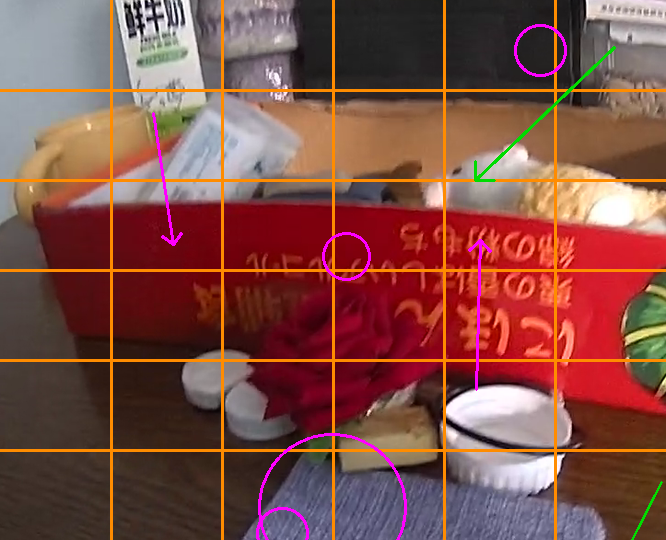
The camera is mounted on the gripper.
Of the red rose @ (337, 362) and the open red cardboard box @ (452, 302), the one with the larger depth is the open red cardboard box.
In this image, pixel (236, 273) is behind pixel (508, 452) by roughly 0.079 metres.
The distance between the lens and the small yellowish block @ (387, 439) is 0.202 metres.
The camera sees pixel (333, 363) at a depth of 0.201 metres.
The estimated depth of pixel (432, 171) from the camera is 0.460 metres.
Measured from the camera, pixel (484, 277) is 0.230 metres away.
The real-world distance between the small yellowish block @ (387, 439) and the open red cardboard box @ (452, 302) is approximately 0.060 metres.
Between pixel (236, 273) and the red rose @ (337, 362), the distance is 0.084 metres.
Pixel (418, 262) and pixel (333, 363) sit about 0.056 metres from each other.
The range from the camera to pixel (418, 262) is 0.238 metres.
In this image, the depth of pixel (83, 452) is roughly 0.239 metres.
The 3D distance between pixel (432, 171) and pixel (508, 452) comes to 0.295 metres.
